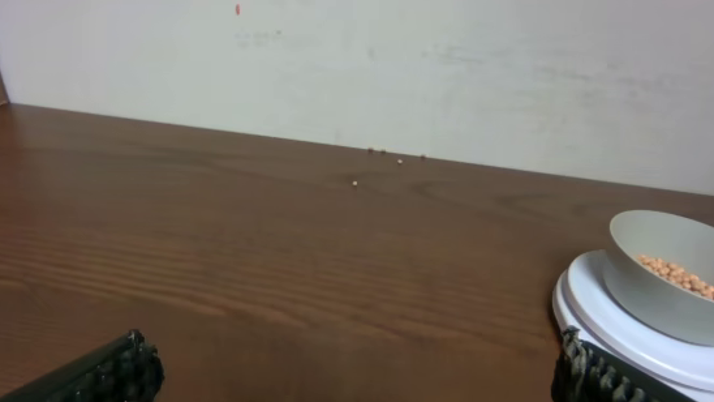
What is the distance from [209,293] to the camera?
1.090ft

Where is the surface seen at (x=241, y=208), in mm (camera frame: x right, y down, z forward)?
(-121, 8, 443)

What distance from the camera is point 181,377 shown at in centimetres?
26.5

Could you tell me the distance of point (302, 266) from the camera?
0.37 m

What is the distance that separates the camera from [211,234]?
1.304 feet

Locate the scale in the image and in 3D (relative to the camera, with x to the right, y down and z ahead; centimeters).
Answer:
[629,350], at (18.5, 10.1, 28.0)

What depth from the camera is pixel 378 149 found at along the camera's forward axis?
61.7cm

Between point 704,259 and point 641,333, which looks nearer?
point 641,333

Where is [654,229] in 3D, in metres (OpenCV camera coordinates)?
(0.253, 0.024, 0.354)

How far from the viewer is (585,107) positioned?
1.865 ft

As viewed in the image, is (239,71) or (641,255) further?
(239,71)

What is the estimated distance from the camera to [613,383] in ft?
0.25

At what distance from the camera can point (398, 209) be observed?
0.47 m

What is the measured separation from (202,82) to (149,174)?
17.2 centimetres

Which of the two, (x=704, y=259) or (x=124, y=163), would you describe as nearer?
(x=704, y=259)

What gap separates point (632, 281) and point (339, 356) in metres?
0.21

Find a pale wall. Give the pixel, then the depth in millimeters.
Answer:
(463,56), 549 millimeters

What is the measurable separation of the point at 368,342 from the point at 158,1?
1.650 feet

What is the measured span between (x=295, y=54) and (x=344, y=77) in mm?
71
